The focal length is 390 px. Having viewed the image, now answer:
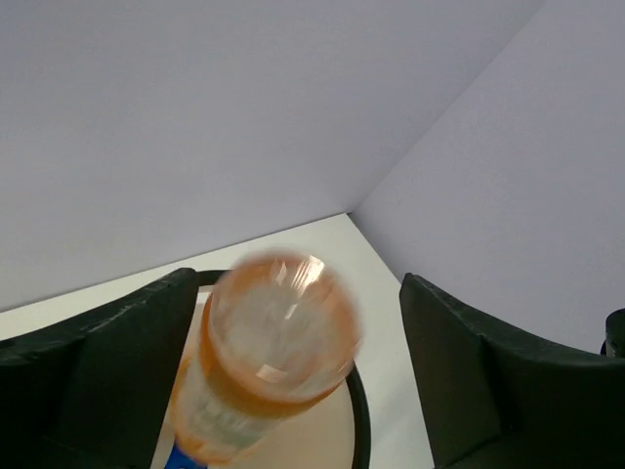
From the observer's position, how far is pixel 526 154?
2.186ft

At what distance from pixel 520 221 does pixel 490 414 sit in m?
0.71

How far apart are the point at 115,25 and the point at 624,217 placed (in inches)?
28.44

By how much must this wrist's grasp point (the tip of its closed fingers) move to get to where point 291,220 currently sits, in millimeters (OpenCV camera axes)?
(-33, -50, 572)

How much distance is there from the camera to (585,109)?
60.2 cm

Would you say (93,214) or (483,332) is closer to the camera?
(483,332)

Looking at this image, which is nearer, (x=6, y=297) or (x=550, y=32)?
(x=6, y=297)

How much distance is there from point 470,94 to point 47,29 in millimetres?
670

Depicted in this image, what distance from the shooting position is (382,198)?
86.7 cm

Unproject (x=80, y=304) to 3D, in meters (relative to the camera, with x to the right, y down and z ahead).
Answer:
(-0.282, 0.081, 0.463)

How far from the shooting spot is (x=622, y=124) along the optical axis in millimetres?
577

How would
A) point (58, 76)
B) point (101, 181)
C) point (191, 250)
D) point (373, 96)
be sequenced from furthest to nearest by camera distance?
point (191, 250) > point (373, 96) > point (101, 181) > point (58, 76)

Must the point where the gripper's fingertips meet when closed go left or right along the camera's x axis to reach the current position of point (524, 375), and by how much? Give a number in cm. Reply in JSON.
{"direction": "right", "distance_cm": 4.2}

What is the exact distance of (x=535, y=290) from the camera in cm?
70.4

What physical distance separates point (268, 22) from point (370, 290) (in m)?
0.55

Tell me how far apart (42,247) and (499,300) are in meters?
0.74

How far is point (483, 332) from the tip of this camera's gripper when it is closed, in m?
0.08

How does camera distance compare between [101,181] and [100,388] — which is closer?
[100,388]

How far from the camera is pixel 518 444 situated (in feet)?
0.23

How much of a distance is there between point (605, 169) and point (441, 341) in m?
0.67

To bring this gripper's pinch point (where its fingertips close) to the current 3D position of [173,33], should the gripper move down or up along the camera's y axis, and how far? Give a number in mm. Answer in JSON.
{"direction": "up", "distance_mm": 166}

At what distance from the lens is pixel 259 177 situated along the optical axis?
20.49 inches

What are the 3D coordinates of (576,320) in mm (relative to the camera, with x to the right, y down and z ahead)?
(468, 147, 672)

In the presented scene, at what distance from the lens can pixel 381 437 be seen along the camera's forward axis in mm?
573

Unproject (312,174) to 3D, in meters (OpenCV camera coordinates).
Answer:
(-0.001, -0.101, 0.611)

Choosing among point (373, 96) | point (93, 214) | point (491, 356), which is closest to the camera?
point (491, 356)

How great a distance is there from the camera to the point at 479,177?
723 mm
